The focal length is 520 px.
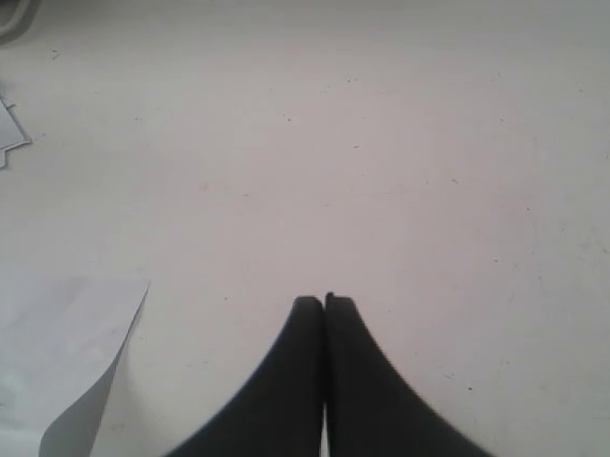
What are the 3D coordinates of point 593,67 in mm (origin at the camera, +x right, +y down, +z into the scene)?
(250, -140, 446)

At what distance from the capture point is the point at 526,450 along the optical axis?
22.7 centimetres

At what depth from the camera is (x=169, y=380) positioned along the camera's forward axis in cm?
24.5

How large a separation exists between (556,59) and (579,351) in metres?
0.298

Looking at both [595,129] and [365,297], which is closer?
[365,297]

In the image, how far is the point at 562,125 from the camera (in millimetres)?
390

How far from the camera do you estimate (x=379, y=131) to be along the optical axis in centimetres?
37.8

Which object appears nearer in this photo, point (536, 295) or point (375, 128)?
point (536, 295)

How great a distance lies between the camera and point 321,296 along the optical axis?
0.910 feet

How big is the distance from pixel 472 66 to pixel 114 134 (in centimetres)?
29.6

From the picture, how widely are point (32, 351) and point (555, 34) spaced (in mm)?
491

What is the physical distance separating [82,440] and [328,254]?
0.478 ft

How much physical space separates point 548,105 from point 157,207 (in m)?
0.304

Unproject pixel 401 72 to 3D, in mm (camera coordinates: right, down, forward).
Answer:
(81, -130, 432)

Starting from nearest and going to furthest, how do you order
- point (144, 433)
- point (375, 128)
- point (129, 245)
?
point (144, 433) < point (129, 245) < point (375, 128)

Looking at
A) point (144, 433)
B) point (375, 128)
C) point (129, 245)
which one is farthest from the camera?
point (375, 128)

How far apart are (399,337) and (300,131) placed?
0.175 metres

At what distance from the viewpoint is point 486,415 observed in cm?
23.6

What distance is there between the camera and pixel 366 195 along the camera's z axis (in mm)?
331

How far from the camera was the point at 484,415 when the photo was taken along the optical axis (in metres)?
0.236

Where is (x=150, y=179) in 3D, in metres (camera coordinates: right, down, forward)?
(-0.098, -0.031, 0.336)

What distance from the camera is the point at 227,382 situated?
0.803ft
